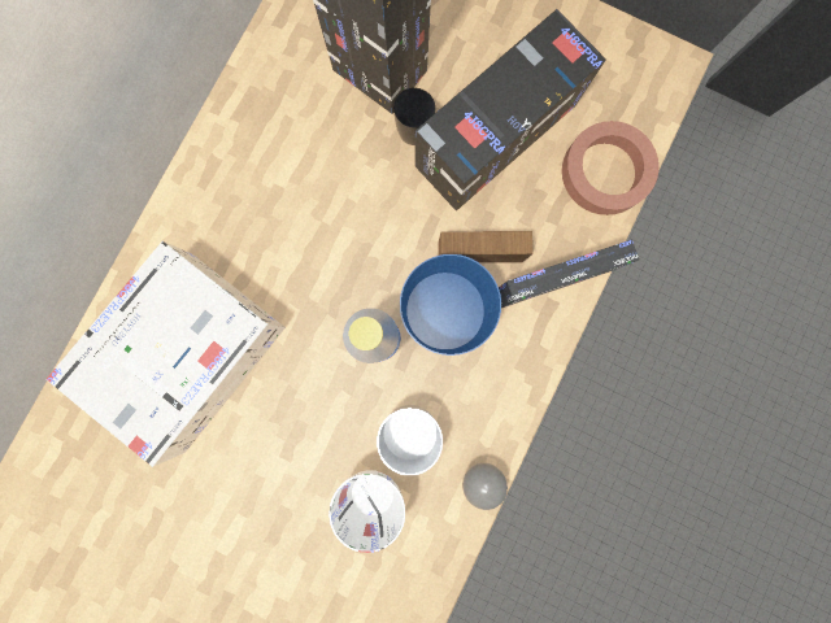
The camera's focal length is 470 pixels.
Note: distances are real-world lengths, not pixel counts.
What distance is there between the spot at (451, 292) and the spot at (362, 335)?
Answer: 7.6 inches.
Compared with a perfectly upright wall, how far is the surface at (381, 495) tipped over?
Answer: 90°.
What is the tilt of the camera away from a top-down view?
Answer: 5°.
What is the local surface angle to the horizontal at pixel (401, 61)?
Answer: 90°.
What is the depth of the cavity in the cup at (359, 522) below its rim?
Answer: 2.7 inches.
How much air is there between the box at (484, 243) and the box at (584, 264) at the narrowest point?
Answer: 0.8 inches.
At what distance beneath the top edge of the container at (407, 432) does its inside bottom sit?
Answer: 2.2 inches.
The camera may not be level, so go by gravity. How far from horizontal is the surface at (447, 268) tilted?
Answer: 84°.
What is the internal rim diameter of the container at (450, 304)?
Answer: 4.2 inches.
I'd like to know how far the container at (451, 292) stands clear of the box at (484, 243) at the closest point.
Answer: 0.3 inches.
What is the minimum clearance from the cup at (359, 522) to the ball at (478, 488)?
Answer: 2.8 inches.
